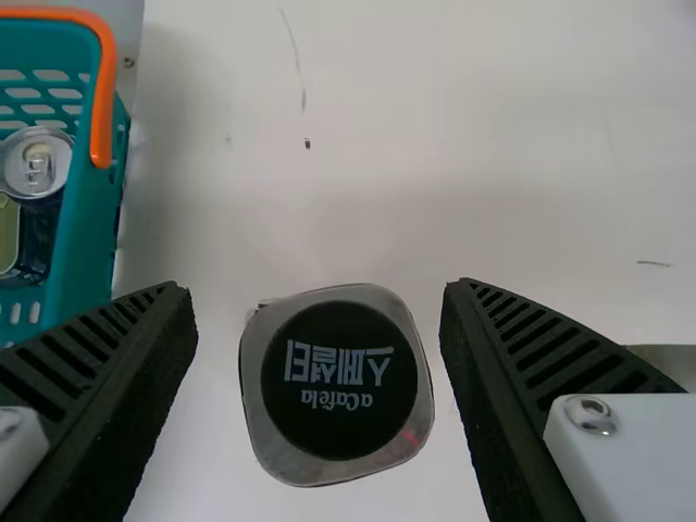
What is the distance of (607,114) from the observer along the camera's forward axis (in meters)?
0.33

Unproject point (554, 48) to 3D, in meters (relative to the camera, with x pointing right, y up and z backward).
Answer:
(0.169, 0.169, -0.345)

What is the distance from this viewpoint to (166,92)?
321 millimetres

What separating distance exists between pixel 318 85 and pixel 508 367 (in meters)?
0.29

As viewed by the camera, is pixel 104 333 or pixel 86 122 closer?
pixel 104 333

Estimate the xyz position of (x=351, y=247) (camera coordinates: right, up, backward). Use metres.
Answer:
(0.003, 0.005, -0.290)

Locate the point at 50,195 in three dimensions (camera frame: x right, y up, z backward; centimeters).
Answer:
(-19.6, 3.9, -27.7)

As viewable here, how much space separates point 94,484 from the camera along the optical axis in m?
0.07

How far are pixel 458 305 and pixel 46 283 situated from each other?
444 mm

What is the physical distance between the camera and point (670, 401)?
0.219ft

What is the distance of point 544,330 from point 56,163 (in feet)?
1.04

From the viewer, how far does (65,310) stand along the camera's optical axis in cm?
20.9

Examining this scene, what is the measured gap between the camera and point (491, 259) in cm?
29.1

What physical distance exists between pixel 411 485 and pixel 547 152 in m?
0.25

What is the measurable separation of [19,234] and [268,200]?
0.25 meters

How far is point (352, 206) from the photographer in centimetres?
29.9

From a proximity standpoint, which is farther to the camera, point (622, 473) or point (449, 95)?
point (449, 95)

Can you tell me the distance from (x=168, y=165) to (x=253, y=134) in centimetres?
6.6

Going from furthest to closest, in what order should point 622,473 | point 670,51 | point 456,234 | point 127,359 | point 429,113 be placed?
point 670,51, point 429,113, point 456,234, point 127,359, point 622,473

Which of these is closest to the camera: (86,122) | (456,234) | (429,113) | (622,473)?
(622,473)

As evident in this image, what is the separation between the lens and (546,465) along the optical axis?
0.211ft

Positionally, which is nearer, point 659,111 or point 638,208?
point 638,208

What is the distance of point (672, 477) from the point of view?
0.183ft
